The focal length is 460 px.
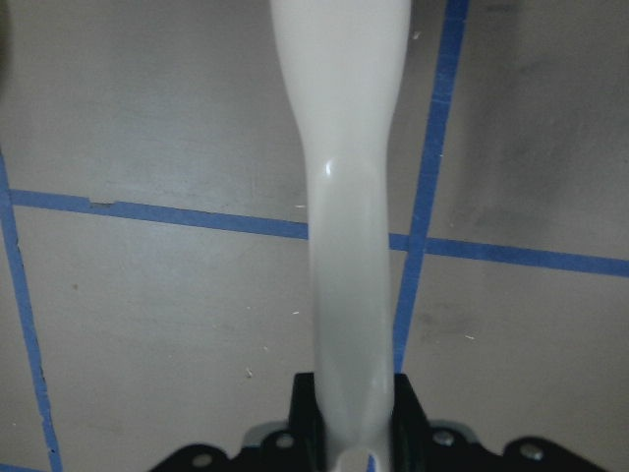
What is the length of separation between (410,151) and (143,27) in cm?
14.6

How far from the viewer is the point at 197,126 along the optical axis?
0.791 ft

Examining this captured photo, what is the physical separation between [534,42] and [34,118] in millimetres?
259

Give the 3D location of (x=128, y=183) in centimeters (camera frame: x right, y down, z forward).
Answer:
(-10.6, -3.1, 25.8)

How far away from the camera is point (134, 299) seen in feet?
0.950

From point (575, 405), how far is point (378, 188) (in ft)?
0.806

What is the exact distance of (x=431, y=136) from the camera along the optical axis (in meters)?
0.230

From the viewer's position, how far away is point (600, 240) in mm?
242

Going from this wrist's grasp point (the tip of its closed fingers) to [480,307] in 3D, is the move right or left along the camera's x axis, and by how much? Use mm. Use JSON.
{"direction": "right", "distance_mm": 83}

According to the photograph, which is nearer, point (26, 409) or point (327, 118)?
point (327, 118)

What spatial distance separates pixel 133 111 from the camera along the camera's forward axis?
0.242 m

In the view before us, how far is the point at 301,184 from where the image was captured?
9.75 inches

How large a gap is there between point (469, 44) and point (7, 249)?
0.957 feet

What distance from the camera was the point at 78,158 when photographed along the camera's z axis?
0.839 feet

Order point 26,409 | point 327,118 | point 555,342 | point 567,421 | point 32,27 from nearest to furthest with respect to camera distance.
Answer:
point 327,118 < point 32,27 < point 555,342 < point 567,421 < point 26,409

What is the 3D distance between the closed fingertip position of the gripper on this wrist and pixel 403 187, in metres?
0.123

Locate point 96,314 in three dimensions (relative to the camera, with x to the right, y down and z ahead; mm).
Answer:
(-143, 50, 297)

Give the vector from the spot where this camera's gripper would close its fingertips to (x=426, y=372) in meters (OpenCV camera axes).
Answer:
(0.057, 0.027, 0.127)

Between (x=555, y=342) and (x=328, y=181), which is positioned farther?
(x=555, y=342)

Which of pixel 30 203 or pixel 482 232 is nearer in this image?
pixel 482 232

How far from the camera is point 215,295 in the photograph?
11.10 inches

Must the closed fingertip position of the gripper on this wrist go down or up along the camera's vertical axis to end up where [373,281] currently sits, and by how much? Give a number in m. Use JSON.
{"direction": "up", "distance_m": 0.045}

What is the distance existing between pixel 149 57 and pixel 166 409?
0.234m

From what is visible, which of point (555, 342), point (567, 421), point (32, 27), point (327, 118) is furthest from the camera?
point (567, 421)

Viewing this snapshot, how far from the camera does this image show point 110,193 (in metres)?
0.262

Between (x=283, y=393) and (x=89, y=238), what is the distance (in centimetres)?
15.8

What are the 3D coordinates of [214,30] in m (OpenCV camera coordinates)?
(-0.049, -0.101, 0.222)
